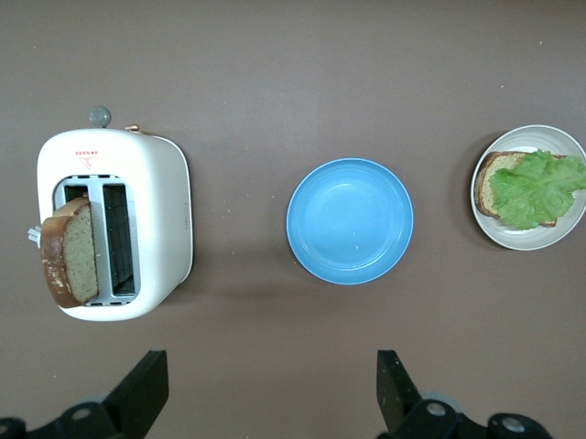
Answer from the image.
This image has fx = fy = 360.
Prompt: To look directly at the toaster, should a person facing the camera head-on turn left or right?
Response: right

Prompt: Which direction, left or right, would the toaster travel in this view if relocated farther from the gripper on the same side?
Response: left

